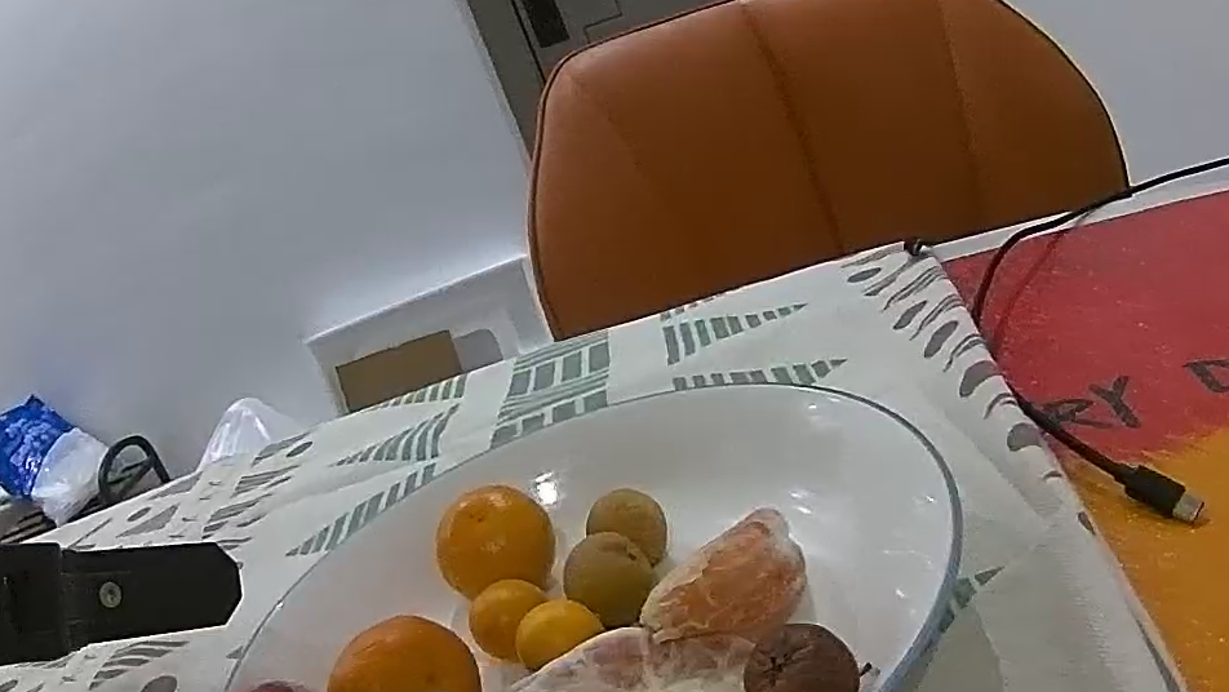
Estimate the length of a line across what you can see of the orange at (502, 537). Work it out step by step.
Physical size ≈ 3.8 cm
Edges: (435, 549), (553, 529)
Size in the image = √((553 − 435)² + (549 − 529)²) = 120 px
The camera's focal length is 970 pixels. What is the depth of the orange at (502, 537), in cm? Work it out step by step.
Distance from the camera = focal length × physical size / size in the image = 970 × 3.8 / 120 = 30.7 cm
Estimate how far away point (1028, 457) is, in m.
0.247
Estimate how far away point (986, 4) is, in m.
0.656
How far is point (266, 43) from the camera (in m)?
1.573
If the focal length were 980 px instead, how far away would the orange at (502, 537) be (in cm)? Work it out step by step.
Distance from the camera = focal length × physical size / size in the image = 980 × 3.8 / 120 = 31.0 cm
